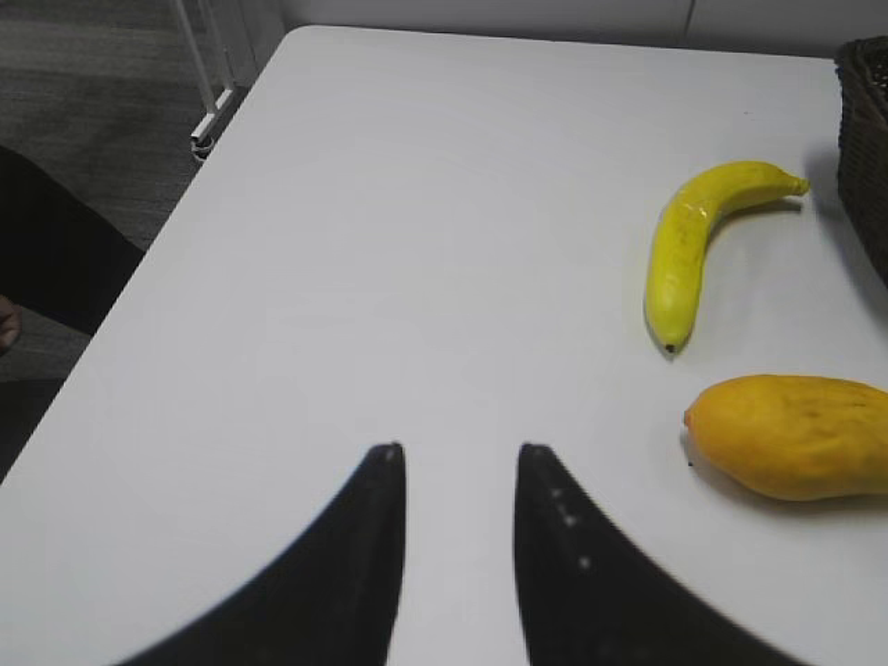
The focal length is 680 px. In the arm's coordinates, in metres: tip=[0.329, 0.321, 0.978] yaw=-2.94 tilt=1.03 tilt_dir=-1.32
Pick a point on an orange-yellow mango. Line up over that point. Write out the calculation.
Orange-yellow mango: pixel (791, 432)
Spot straight below the gripper: below the image
Offset right in the image ≈ 0.134 m
Offset up in the image ≈ 0.095 m
Image right, in the arm's axes = (cos(yaw), sin(yaw)) = (cos(-2.94), sin(-2.94)) = (-0.980, -0.200)
Image up, in the arm's axes = (-sin(yaw), cos(yaw)) = (0.200, -0.980)
Move = offset right × image right + offset up × image up = 0.134 × (-0.980, -0.200) + 0.095 × (0.200, -0.980) = (-0.112, -0.120) m
Target = tip + move = (0.329, 0.321) + (-0.112, -0.120) = (0.217, 0.201) m
Distance to move = √((-0.112)² + (-0.120)²) = 0.164 m
Lined up to begin with (within 0.02 m)? 0.164 ≥ 0.02, so no
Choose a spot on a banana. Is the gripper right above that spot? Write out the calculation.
Banana: pixel (693, 242)
Spot straight below the gripper: below the image
Offset right in the image ≈ 0.127 m
Offset up in the image ≈ 0.230 m
Image right, in the arm's axes = (cos(yaw), sin(yaw)) = (cos(-2.94), sin(-2.94)) = (-0.980, -0.200)
Image up, in the arm's axes = (-sin(yaw), cos(yaw)) = (0.200, -0.980)
Move = offset right × image right + offset up × image up = 0.127 × (-0.980, -0.200) + 0.230 × (0.200, -0.980) = (-0.078, -0.251) m
Target = tip + move = (0.329, 0.321) + (-0.078, -0.251) = (0.251, 0.070) m
Distance to move = √((-0.078)² + (-0.251)²) = 0.263 m
Lined up (within 0.02 m)? 0.263 ≥ 0.02, so no
